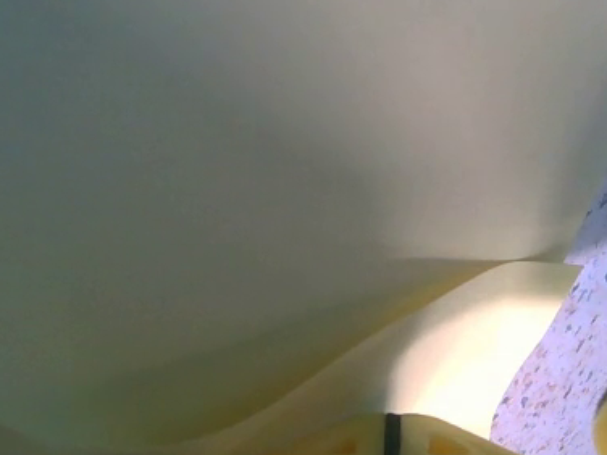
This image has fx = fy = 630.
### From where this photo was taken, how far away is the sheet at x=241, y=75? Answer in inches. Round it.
Around 2 in.

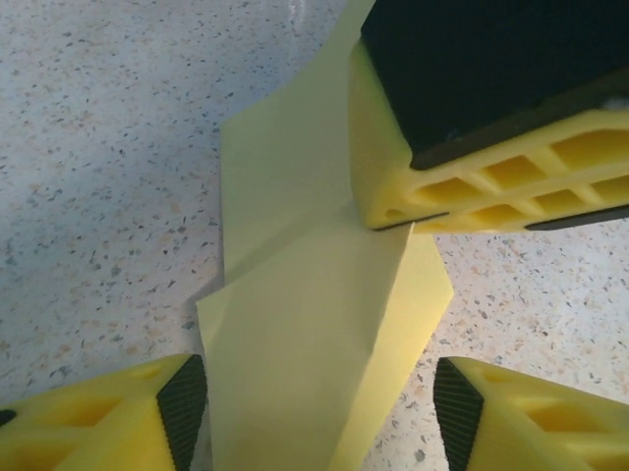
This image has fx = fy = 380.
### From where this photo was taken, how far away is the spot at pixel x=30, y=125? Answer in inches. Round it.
Around 7 in.

